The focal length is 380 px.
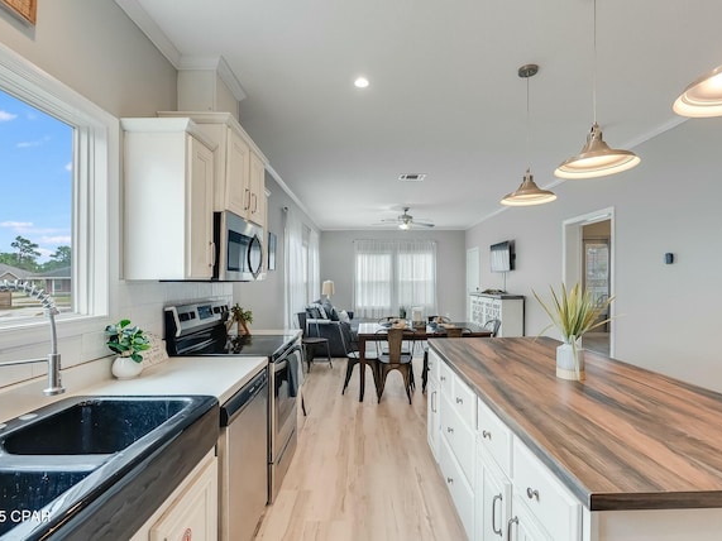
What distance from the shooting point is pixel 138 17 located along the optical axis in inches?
74.5

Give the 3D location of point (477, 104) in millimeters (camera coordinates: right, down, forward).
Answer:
(877, -1252, 2875)

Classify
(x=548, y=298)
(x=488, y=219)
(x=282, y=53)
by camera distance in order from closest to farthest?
1. (x=282, y=53)
2. (x=548, y=298)
3. (x=488, y=219)

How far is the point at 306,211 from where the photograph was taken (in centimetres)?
727

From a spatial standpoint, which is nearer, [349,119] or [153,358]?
[153,358]

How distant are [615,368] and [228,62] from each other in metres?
2.79

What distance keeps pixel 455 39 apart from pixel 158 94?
5.50 ft

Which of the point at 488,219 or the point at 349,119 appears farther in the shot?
the point at 488,219

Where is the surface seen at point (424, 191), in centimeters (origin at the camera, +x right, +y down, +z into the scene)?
(94, -118, 569)

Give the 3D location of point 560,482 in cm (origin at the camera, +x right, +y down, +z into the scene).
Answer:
(51, 54, 97)

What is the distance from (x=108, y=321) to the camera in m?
1.71

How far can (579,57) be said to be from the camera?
2.25 metres

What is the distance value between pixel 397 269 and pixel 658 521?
8.93 m

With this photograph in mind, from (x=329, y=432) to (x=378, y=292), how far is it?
6.55 meters

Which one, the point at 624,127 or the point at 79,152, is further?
the point at 624,127

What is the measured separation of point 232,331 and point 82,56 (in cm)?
214

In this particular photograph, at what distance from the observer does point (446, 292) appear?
9880 millimetres

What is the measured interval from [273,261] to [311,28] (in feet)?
7.65

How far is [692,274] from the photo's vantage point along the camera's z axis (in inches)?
119

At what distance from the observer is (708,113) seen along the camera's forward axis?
4.05 ft

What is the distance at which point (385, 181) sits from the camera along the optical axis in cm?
511

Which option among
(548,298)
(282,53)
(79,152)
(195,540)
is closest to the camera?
(195,540)

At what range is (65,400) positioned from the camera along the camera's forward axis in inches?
53.7
